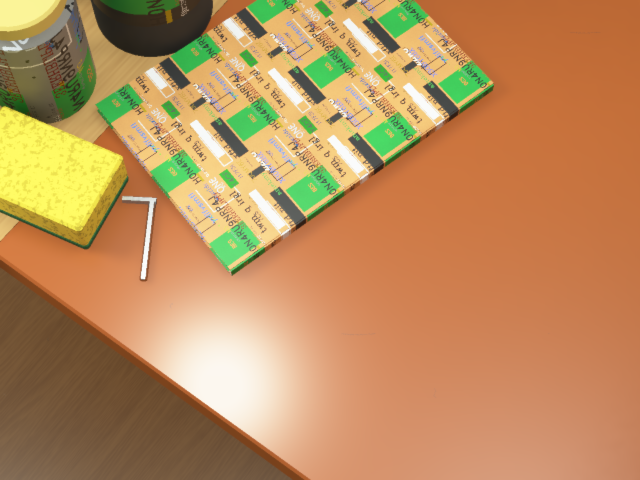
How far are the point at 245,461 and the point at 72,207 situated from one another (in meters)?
0.944

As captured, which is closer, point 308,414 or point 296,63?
point 308,414

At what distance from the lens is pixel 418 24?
0.918 meters

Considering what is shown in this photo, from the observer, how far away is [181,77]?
2.946ft

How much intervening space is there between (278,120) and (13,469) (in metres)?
0.990

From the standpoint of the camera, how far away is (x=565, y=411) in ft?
2.672

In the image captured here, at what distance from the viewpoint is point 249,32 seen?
0.914 m

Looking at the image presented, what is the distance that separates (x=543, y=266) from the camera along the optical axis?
85.5cm

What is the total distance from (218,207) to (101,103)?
11.8 centimetres

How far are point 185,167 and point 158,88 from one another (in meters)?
0.067

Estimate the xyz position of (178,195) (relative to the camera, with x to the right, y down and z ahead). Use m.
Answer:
(-0.097, -0.031, 0.861)

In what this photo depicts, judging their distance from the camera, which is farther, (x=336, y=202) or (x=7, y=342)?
(x=7, y=342)

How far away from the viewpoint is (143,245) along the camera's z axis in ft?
2.802

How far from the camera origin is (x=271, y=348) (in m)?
0.829

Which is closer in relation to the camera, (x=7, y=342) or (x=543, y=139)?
(x=543, y=139)

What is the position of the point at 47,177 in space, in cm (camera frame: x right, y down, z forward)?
(-18.2, -4.2, 83.7)

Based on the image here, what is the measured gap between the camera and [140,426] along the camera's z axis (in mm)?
1731
